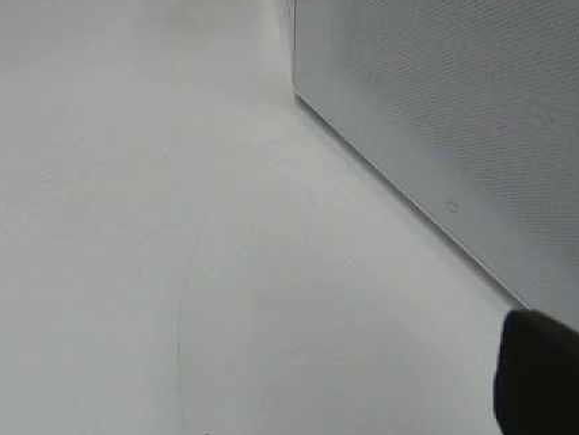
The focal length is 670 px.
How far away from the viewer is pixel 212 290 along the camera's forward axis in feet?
1.43

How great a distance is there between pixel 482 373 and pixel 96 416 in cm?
22.3

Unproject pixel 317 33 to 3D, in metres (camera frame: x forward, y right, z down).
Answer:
(0.475, 0.020, -0.130)

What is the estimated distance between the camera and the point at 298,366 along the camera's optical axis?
40.0 cm

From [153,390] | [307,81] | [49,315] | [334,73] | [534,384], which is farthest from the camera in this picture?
[307,81]

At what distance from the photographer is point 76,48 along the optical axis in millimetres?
602

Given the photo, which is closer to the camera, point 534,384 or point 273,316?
point 534,384

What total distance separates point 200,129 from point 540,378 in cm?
44.6

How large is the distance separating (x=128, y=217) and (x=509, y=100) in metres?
0.26

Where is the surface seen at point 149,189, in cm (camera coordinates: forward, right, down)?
(49.1, -10.4, -2.1)

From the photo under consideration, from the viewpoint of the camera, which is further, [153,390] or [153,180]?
[153,180]

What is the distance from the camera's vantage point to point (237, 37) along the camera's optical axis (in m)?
0.61

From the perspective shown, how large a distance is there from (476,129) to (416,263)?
10.5 centimetres

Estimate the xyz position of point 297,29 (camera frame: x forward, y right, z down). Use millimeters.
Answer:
(496, 6, -139)

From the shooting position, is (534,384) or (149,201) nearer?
(534,384)

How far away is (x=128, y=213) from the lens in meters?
0.48

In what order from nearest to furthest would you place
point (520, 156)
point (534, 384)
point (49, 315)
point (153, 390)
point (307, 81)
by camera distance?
point (534, 384) → point (520, 156) → point (153, 390) → point (49, 315) → point (307, 81)

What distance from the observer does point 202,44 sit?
603 mm

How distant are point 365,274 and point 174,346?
0.433 feet

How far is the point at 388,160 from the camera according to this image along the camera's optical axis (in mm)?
473

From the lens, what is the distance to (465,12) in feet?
1.15

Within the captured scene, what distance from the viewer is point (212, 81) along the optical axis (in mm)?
568

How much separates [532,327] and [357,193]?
375 mm
